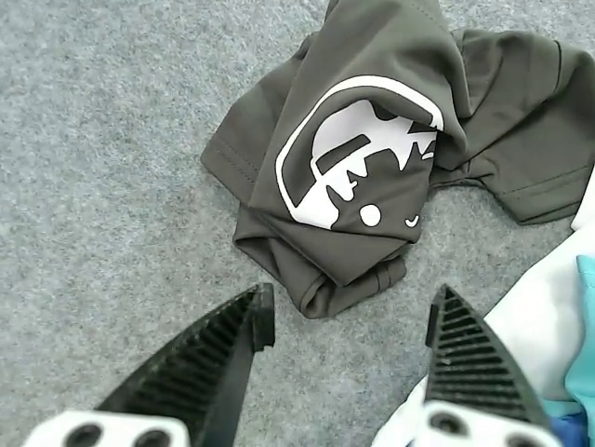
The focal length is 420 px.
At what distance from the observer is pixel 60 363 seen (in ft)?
0.73

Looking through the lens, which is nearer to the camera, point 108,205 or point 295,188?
point 295,188

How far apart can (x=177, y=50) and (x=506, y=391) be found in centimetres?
23.2

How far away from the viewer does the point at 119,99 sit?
0.24 metres

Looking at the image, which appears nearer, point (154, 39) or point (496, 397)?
point (496, 397)

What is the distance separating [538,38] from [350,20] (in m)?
0.11

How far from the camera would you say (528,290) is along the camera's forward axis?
226mm

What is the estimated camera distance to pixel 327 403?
0.739 feet

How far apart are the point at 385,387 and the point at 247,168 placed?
138 millimetres

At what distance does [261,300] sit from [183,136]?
0.14 meters

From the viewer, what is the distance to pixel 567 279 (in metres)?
0.22

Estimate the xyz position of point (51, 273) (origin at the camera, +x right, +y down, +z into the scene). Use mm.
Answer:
(-126, 28, 227)

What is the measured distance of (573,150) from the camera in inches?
9.49

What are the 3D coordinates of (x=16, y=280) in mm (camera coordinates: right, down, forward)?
(-144, 32, 225)

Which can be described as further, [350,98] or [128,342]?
[128,342]

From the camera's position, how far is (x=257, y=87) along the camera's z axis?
23.0 centimetres

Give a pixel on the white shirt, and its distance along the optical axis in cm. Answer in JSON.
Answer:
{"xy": [548, 316], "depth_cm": 21.7}

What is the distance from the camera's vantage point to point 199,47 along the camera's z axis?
0.801 feet

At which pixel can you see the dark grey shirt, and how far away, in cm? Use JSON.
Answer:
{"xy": [372, 112], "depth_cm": 19.7}
